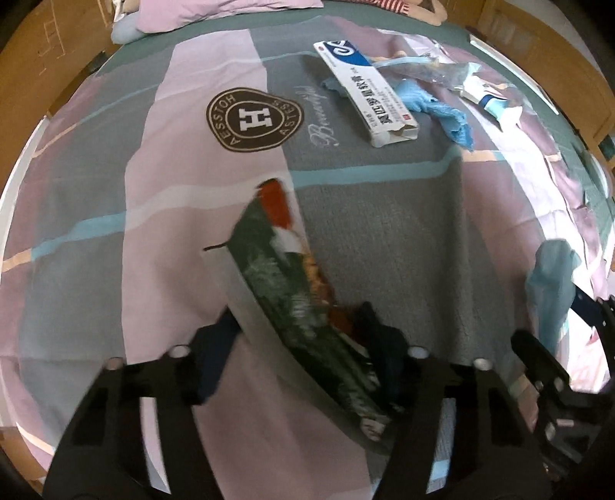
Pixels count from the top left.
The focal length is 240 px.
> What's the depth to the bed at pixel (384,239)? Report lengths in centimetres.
13.7
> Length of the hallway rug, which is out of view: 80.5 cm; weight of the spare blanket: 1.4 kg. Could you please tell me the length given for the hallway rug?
The hallway rug's length is given as 80.5 cm.
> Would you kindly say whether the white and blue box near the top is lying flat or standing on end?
Lying flat
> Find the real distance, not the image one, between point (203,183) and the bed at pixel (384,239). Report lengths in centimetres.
12.3
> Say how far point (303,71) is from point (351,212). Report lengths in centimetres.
18.6
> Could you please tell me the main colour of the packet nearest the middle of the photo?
Dark green
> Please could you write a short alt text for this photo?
Gripper over a packet on a bed
